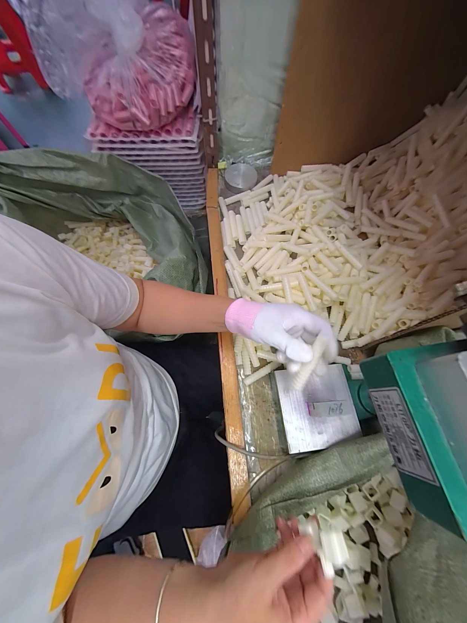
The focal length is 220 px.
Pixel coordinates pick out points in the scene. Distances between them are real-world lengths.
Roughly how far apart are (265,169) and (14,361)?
0.692 metres

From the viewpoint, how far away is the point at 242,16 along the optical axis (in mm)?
432

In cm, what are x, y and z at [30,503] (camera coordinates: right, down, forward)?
(-15.1, 14.4, 16.5)

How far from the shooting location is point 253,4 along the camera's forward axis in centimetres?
40.7

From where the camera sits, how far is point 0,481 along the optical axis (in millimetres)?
154

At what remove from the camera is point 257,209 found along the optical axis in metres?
0.555

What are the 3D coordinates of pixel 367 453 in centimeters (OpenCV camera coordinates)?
(18.3, 19.4, 29.1)

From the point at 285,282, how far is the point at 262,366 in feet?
0.559

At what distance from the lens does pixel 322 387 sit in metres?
0.359

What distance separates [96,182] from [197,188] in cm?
30.2

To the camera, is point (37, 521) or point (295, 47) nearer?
point (37, 521)

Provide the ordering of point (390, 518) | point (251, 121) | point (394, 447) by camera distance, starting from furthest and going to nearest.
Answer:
point (251, 121) > point (390, 518) > point (394, 447)

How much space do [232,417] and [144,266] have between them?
0.508 meters

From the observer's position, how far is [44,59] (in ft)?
1.864

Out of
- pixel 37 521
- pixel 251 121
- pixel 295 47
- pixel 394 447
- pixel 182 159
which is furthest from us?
pixel 182 159

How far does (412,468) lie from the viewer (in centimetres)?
12.4

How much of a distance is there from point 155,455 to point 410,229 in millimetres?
673

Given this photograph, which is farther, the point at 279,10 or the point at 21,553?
the point at 279,10

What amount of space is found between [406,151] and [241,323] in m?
0.642

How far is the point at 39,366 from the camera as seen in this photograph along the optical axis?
18.3 centimetres

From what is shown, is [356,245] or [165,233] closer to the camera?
[356,245]

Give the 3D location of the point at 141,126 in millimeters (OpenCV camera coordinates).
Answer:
(-242, -488, 580)

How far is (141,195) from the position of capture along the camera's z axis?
69.2 centimetres
